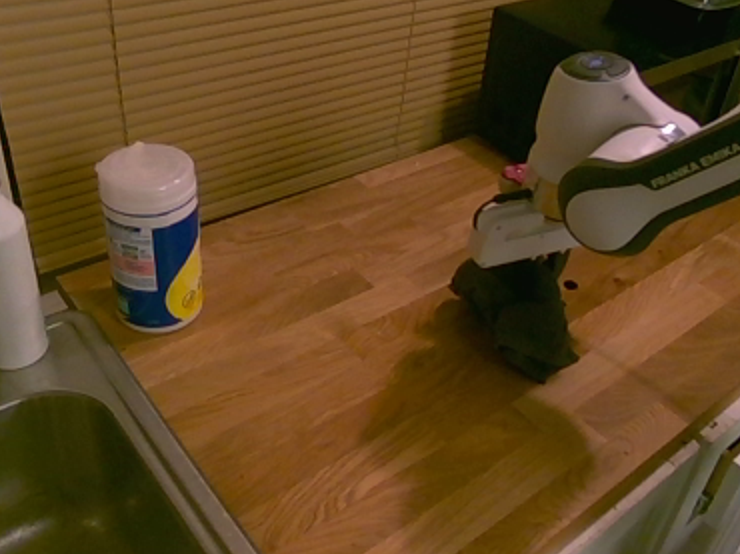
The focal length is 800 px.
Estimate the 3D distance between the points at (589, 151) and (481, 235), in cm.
16.0
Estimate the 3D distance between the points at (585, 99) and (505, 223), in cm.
17.3
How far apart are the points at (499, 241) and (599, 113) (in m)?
0.19
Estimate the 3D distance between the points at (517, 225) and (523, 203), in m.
0.03
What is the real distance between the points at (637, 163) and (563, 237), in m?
0.25
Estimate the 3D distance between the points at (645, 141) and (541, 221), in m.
0.18
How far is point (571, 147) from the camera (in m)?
0.81
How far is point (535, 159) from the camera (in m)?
0.86
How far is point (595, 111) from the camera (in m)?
0.78
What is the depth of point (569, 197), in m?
0.74
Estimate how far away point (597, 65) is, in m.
0.78
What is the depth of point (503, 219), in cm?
87.8
